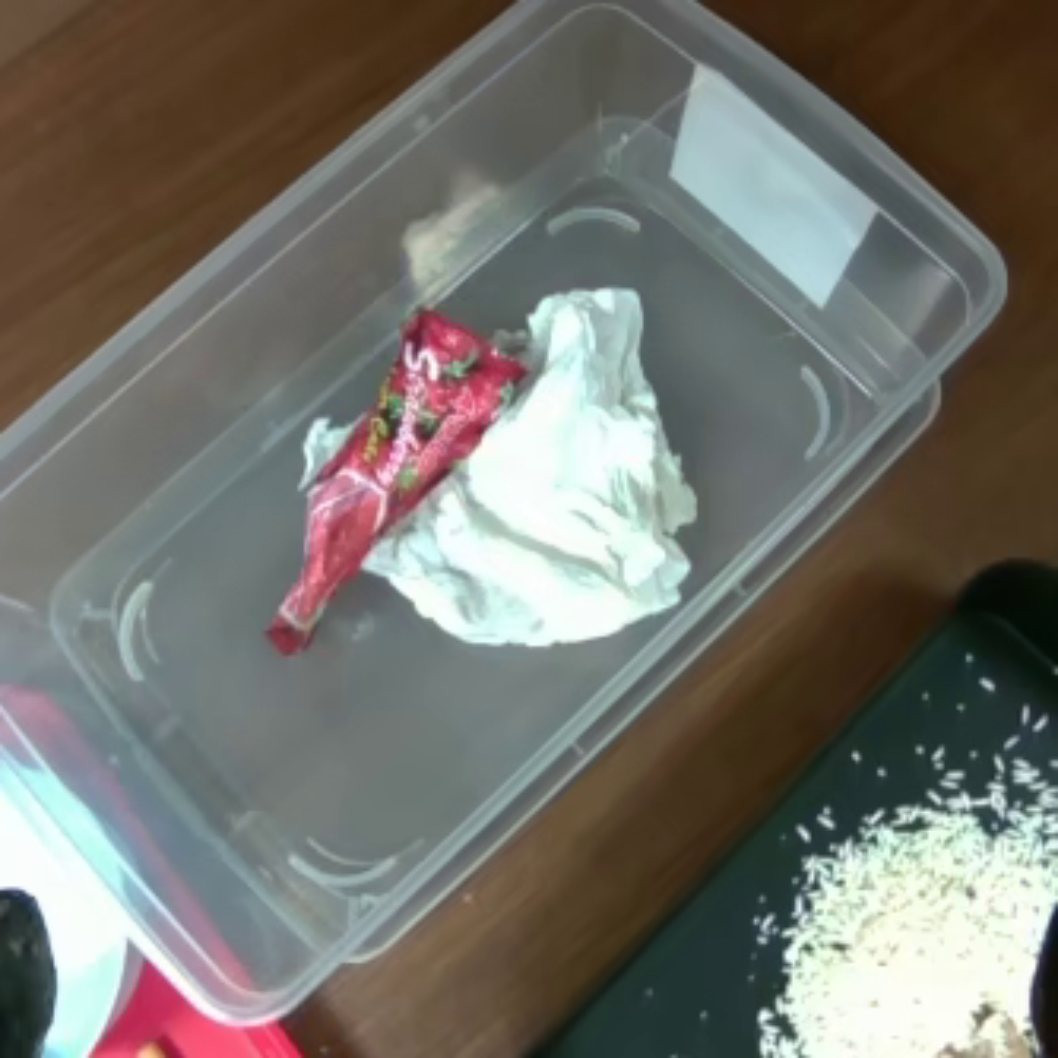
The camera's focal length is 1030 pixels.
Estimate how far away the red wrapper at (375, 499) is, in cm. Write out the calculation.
Actual span ≈ 13.8 cm
Opposite edges: (286, 651), (474, 335)
Apparent span = √((474 - 286)² + (651 - 335)²) = 368 px
Depth = focal length · actual span / apparent span = 1030 · 13.8 / 368 = 38.6 cm
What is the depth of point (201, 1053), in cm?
36.0
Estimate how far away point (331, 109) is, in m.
0.464
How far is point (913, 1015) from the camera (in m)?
0.353
